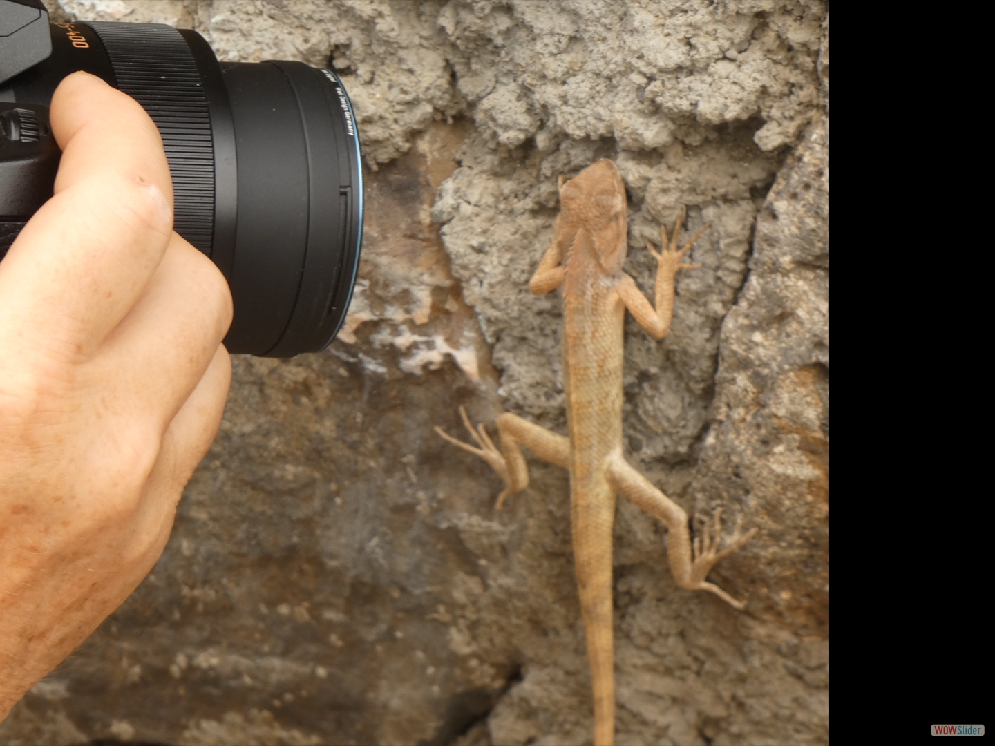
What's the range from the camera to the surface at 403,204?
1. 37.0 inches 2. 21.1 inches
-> 2
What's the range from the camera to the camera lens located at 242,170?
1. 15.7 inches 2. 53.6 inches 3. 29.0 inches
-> 1
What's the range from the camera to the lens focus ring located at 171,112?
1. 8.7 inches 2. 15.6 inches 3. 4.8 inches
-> 2
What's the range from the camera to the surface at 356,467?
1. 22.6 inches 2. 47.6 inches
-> 1
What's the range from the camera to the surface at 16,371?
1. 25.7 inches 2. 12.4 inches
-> 2
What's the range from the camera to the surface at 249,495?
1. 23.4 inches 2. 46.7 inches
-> 1
